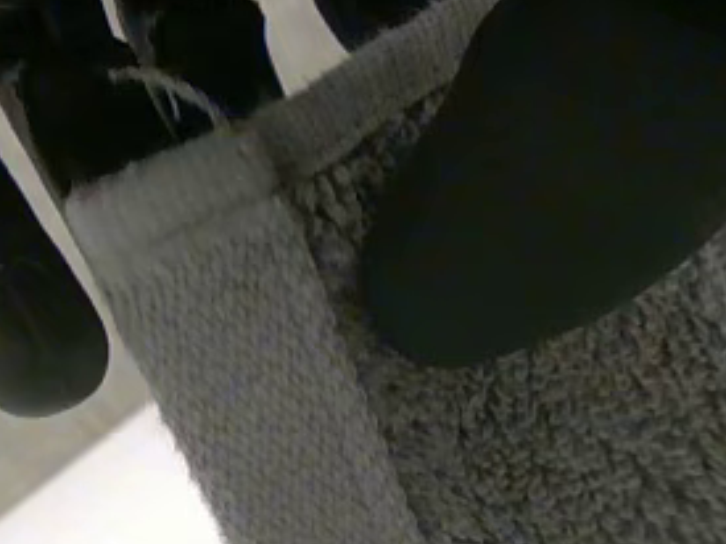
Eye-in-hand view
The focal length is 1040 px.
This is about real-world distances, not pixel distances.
### Please compute the straight-line distance between the spot at (315, 25) and the spot at (196, 526). Round it. Spell it out.
Thirty-three centimetres.

### Calculate the distance from the spot at (77, 466) to the spot at (146, 521). Round it. Spell it out.
Sixteen centimetres.

### What's the range from the camera to the spot at (146, 521)? Round it. Spell it out.
Forty-eight centimetres.

### What's the camera depth reading for the spot at (315, 25)? Round it. Spell it out.
Sixty-four centimetres.

